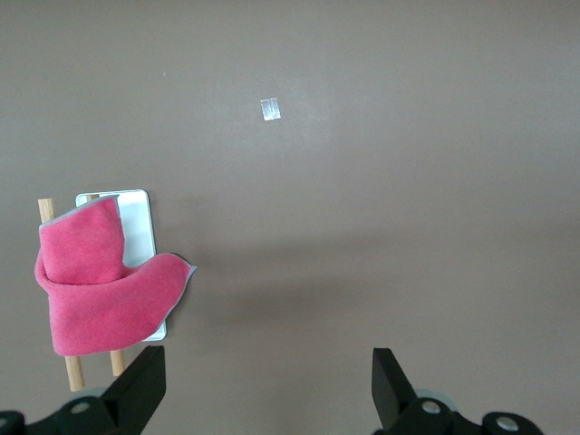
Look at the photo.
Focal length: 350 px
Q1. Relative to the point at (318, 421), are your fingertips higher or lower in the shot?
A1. higher

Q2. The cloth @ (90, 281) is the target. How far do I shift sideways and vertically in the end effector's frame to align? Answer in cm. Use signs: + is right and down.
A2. -24.3, 3.6

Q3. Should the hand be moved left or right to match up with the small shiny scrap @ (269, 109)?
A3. left

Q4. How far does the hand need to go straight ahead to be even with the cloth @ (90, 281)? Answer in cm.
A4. 26.8

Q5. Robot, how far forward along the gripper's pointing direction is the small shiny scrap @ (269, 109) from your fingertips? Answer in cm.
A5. 37.8

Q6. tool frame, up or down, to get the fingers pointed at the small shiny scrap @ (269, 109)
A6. up

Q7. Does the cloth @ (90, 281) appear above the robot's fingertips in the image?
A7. yes

